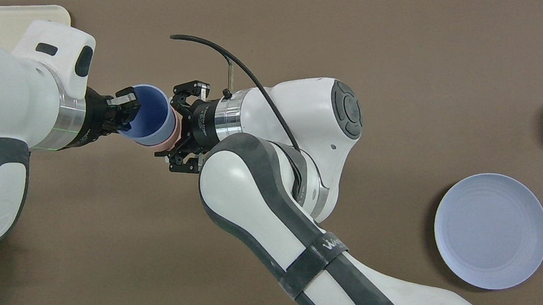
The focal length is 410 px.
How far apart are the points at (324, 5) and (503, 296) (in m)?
0.692
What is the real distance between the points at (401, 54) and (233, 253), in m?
0.547
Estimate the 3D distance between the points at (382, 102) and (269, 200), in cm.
57.0
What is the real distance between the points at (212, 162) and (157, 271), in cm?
50.5
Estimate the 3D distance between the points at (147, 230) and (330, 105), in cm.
54.1
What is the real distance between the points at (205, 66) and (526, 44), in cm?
68.5
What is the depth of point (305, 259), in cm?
35.5
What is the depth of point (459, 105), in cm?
87.1
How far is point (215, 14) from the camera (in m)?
0.890
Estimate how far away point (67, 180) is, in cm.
84.4
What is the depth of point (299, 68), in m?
0.876
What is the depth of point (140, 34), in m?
0.885
